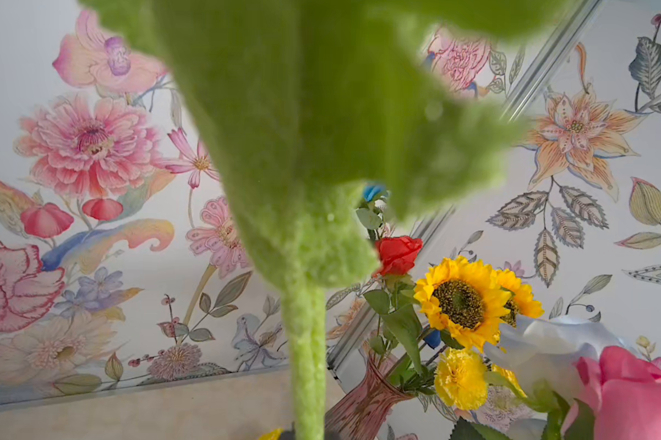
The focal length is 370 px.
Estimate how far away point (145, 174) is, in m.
0.418
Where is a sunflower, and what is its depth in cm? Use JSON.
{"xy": [460, 297], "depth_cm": 37.2}
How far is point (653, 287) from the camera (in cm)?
62.7
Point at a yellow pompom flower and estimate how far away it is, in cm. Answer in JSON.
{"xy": [460, 384], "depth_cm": 44.6}
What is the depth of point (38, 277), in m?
0.410
